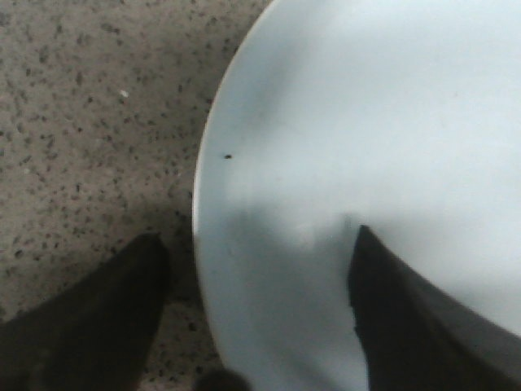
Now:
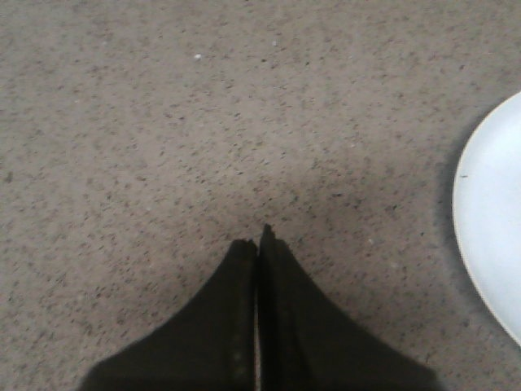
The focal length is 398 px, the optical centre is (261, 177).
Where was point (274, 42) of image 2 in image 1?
out of view
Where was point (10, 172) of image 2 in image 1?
out of view
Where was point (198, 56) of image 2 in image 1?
out of view
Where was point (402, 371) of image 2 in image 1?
on the gripper
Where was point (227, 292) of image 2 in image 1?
on the gripper
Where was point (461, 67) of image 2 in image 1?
out of view
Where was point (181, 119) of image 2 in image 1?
out of view
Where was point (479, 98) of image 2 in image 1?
out of view
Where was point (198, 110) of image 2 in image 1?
out of view
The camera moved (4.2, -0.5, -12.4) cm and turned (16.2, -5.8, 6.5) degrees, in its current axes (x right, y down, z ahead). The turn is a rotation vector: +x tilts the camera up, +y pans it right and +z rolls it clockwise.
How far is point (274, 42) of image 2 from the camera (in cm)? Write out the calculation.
In image 1: out of view, so can't triangulate
Depth by eye ≈ 29.3 cm
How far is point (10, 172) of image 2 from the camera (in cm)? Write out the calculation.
In image 1: out of view, so can't triangulate
Depth by eye ≈ 27.9 cm
